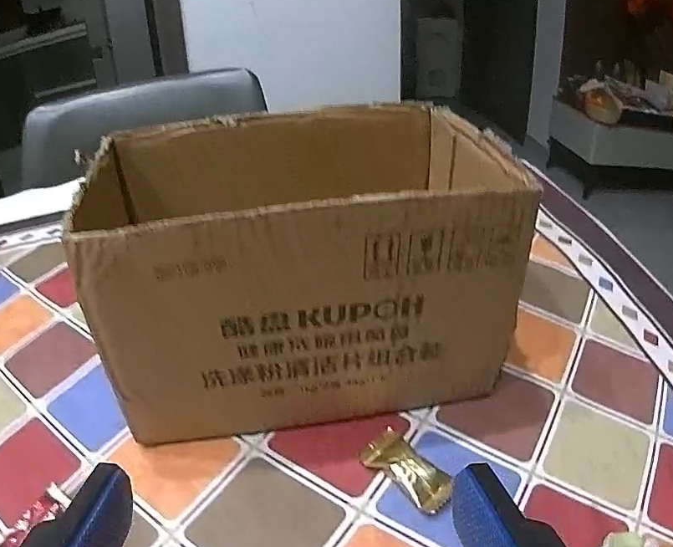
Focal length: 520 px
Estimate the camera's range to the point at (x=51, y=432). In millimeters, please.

In this image, the depth of the point at (x=51, y=432) is roughly 298 millimeters.

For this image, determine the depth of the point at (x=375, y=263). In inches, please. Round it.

Measured from the camera, the point at (x=375, y=263) is 9 inches away.

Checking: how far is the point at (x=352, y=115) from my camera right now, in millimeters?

Measured from the camera, the point at (x=352, y=115) is 348 millimeters away.

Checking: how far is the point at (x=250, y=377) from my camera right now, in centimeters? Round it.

The point at (x=250, y=377) lies at roughly 27 centimeters from the camera.

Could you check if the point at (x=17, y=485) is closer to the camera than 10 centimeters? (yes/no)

no

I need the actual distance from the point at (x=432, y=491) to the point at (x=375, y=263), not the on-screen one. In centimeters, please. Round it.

From the point at (x=432, y=491) to the point at (x=375, y=263) it is 13 centimeters.

